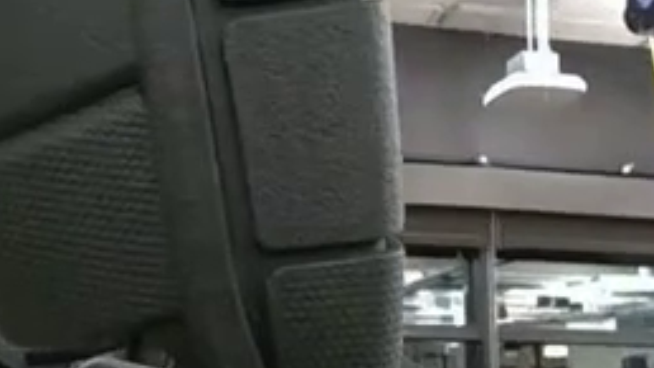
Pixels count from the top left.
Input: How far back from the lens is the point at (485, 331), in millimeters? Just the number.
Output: 4026
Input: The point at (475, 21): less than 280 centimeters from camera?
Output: no
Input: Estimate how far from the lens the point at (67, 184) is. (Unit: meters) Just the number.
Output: 0.082
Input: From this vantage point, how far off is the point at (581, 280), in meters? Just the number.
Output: 4.194
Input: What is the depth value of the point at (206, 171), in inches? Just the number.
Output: 3.2
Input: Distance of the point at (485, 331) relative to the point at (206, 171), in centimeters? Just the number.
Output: 407.9
